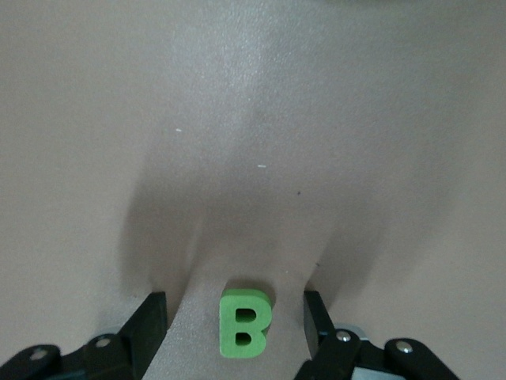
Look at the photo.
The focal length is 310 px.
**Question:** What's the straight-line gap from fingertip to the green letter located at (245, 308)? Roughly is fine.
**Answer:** Approximately 2 cm

